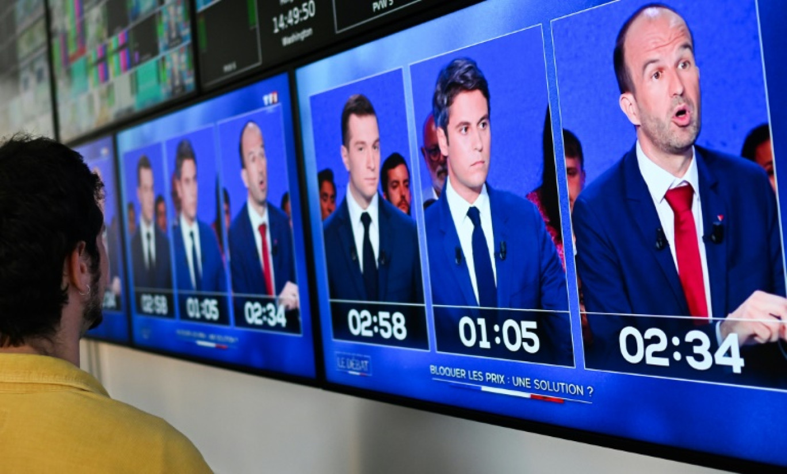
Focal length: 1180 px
Prompt: Distance from camera: which is greater, the large flat screen monitor at pixel x=218, y=232 or the spot at x=726, y=285? Tell me briefly.
Response: Looks like the large flat screen monitor at pixel x=218, y=232.

Prompt: Camera-to-spot at x=710, y=135 range? Tell me briefly.
Response: 1.9 m from the camera.

Prompt: Distance of the spot at x=86, y=19 from the lens? Tell me briefly.
Response: Roughly 3.7 m from the viewpoint.

Prompt: What's the distance to the spot at x=90, y=124 from the camera position? Tell me briefly.
Response: That's 3.7 m.

